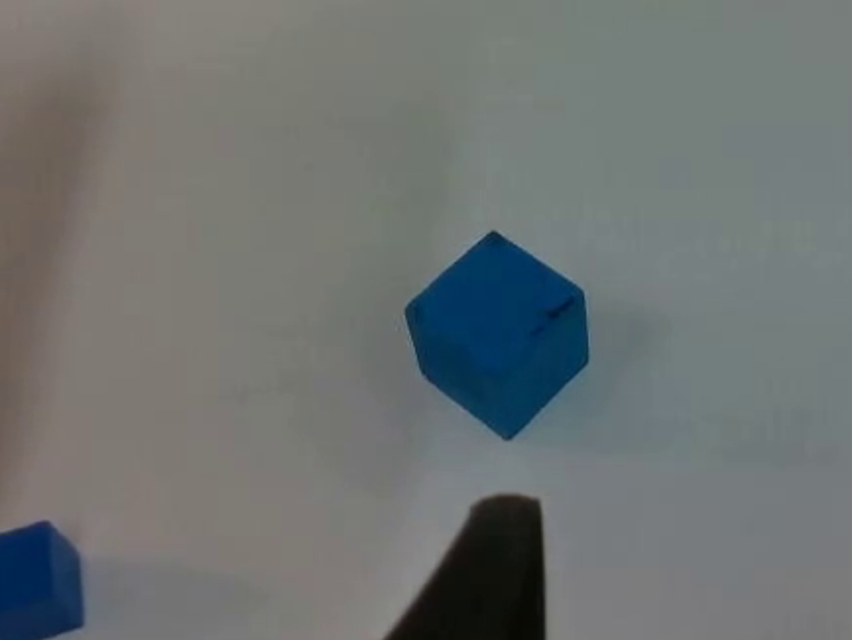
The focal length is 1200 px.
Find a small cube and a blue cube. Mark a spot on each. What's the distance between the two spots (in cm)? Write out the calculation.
Small cube: pixel (24, 585), depth ≈ 41.2 cm
Blue cube: pixel (500, 331), depth ≈ 44.2 cm
Gap across the image ≈ 18.0 cm
Depth gap = 44.2 − 41.2 = 3.0 cm
Distance = √(gap across the image² + depth gap²) = √(18.0² + 3.0²) = 18.2 cm
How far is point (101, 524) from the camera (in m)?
0.455
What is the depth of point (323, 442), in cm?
47.4
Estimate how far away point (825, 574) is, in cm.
43.2
